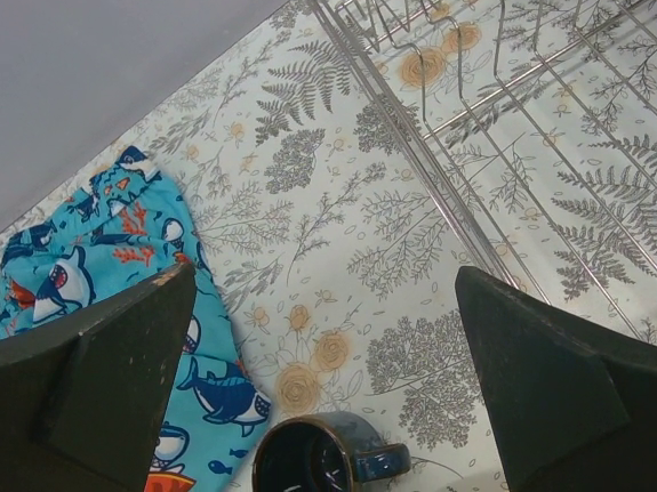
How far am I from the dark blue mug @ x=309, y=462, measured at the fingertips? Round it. About 19 cm.
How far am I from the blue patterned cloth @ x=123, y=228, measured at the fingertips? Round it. About 38 cm.
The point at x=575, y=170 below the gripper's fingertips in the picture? No.
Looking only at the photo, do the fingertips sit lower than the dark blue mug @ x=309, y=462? No.
